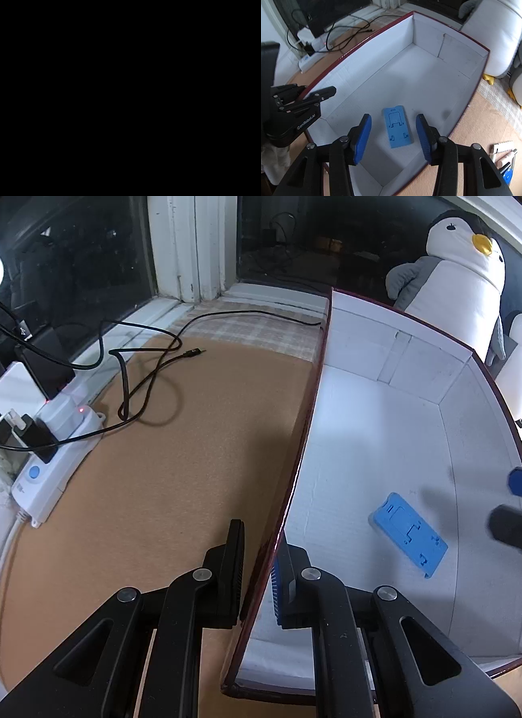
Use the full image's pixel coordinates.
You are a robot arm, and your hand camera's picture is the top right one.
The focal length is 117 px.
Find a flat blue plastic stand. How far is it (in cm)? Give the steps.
Pixel: (398, 129)
Opposite edges: (386, 128), (406, 124)
Size in the image = sqrt((406 - 386)**2 + (128 - 124)**2) = 20 px
Real size ~ 3.6 cm
Distance = focal length * real size / size in the image = 117 * 3.6 / 20 = 21.1 cm
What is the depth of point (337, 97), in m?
0.213
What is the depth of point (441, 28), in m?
0.207
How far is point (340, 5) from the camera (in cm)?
33.3
